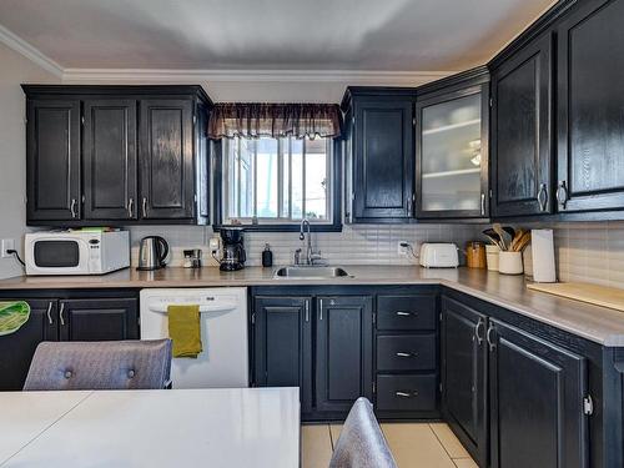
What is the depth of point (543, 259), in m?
2.240
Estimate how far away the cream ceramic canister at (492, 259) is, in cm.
285.4
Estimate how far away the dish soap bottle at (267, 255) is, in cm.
315.2
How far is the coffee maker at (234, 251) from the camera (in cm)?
296.7
